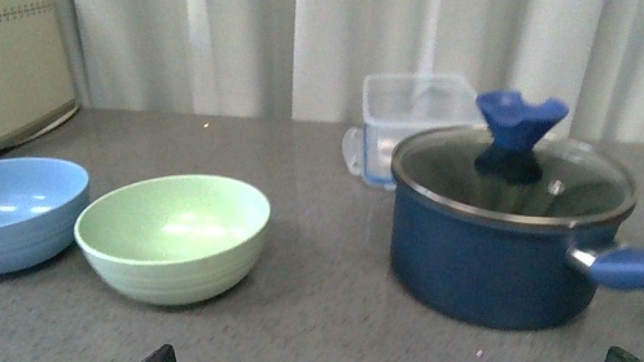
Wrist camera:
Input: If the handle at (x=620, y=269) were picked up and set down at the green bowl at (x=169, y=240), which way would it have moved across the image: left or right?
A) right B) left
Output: B
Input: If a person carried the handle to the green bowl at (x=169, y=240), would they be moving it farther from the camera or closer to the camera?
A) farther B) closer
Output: A
